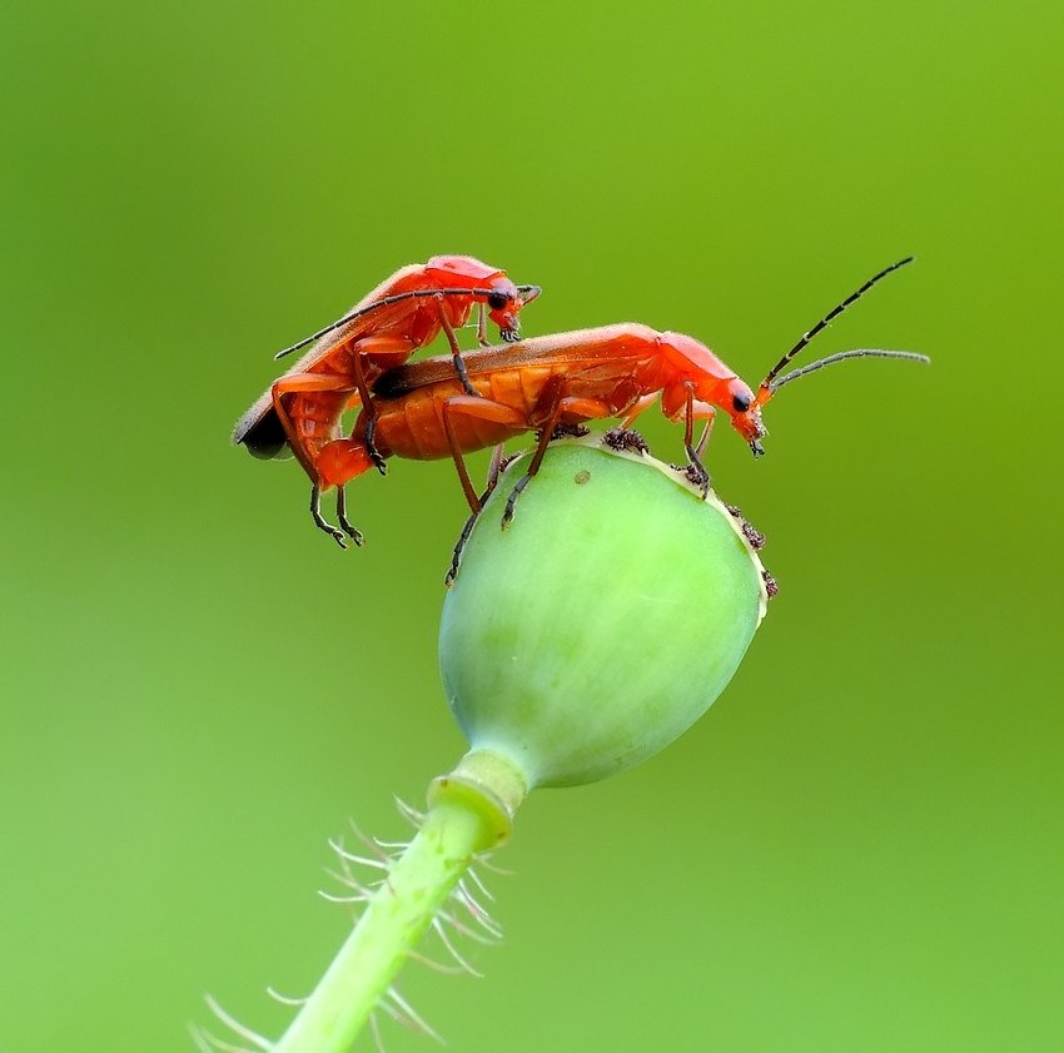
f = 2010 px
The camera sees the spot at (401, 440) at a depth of 52 millimetres.
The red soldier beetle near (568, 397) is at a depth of 49 millimetres.
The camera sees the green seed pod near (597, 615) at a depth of 42 millimetres.
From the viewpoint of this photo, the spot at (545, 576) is 42 millimetres away.
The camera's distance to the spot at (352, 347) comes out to 55 millimetres.
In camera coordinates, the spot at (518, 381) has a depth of 50 millimetres.
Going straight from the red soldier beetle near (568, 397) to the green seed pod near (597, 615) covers 9 millimetres.
